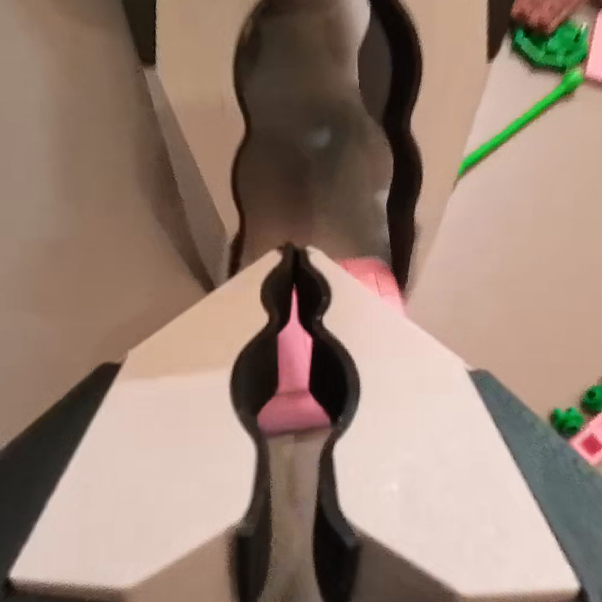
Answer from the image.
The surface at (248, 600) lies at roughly 0.076m from the camera.
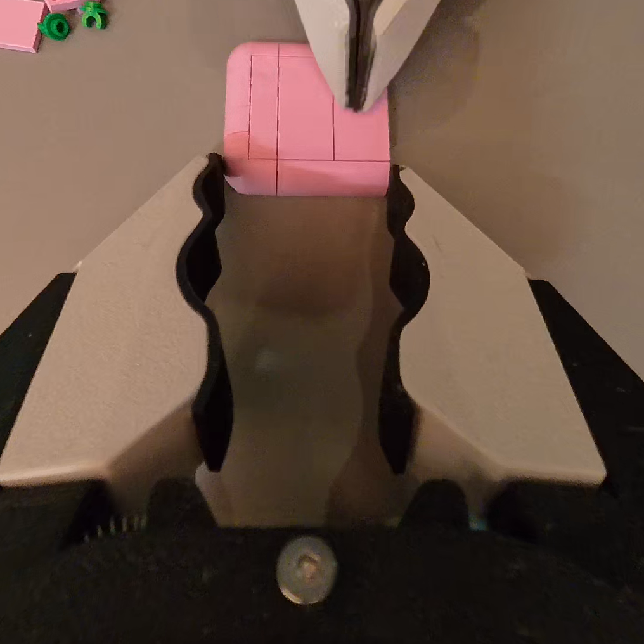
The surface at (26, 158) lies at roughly 0.141m from the camera.
